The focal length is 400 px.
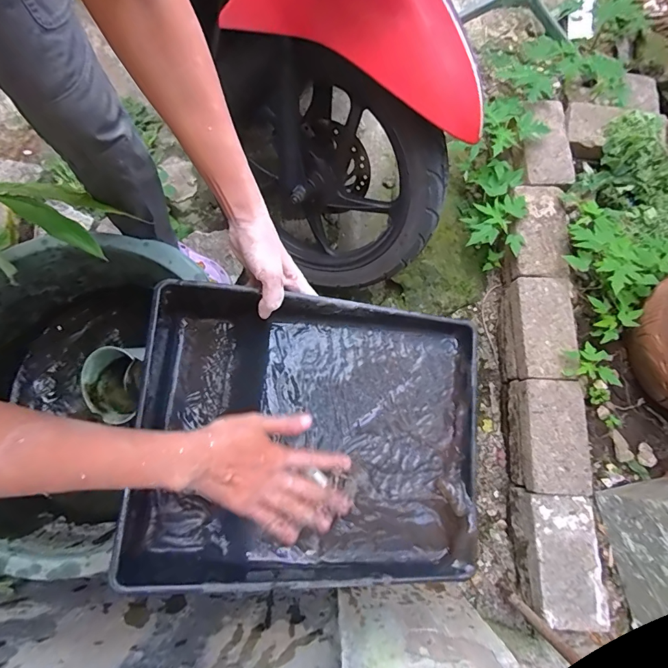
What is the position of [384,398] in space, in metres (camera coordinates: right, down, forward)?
(0.058, 0.075, 0.466)

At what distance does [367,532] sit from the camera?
43.3 cm

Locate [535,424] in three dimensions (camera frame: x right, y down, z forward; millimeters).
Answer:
(384, 173, 763)

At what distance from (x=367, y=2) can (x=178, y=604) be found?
908 mm

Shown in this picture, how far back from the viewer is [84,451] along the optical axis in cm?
28.7

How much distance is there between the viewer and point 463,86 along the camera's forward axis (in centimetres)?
56.7

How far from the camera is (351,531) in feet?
1.408

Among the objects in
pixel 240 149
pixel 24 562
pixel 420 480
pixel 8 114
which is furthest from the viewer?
pixel 8 114

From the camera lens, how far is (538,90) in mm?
903

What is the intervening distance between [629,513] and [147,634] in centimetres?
79.0

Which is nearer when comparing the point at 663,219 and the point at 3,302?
the point at 3,302

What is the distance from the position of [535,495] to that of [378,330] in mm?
511

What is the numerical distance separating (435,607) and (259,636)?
0.270 m

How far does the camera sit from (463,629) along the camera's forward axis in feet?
1.846

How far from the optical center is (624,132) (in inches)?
35.54

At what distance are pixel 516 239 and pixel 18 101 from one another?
85.8cm

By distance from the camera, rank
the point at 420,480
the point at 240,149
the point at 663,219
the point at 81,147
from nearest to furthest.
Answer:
the point at 240,149 < the point at 420,480 < the point at 81,147 < the point at 663,219

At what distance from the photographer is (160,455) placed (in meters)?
0.322

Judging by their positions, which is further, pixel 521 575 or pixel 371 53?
pixel 521 575

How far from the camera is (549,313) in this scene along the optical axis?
82.0cm

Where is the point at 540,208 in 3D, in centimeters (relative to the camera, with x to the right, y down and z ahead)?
(44.8, -27.1, 86.9)

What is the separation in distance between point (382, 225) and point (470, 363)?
0.639 metres

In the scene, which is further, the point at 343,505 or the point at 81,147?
the point at 81,147
